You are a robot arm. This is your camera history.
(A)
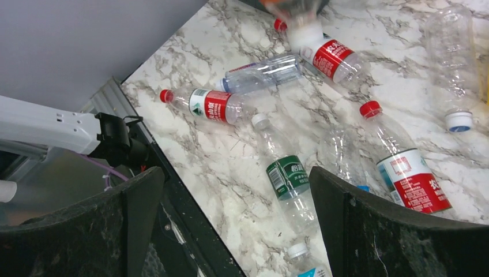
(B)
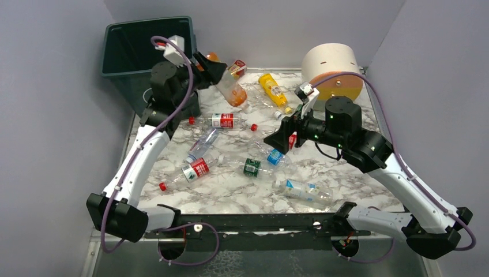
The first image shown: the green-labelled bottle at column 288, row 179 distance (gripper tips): 10.6 inches
